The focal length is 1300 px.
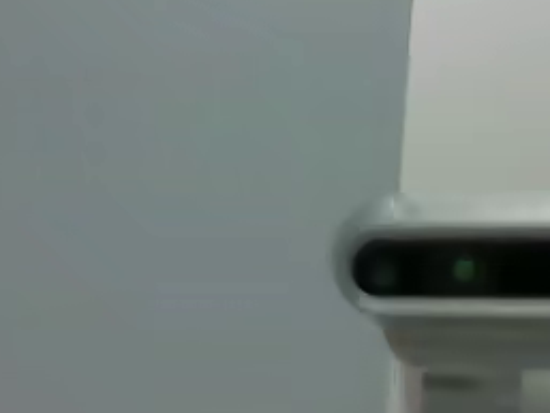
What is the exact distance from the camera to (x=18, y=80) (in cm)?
85.2

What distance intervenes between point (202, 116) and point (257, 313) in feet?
0.435

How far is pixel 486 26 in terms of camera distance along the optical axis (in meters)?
2.550

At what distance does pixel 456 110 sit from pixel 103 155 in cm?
175.7

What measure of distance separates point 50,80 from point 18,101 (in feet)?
0.084

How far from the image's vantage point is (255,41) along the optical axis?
849 millimetres

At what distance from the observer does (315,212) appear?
826 mm

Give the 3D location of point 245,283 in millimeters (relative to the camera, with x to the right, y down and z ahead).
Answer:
(-19, 48, 819)

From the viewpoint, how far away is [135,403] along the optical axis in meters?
0.807

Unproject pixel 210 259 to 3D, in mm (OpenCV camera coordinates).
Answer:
(-40, 34, 823)

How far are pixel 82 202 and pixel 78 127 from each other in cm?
5.0

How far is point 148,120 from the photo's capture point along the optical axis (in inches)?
33.16

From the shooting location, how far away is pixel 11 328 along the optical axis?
82.0 cm

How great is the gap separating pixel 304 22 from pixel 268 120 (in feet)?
0.229

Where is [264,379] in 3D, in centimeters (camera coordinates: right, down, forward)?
(-0.7, 10.6, 80.6)

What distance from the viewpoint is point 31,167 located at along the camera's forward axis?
0.840 m

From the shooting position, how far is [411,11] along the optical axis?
84.9 centimetres
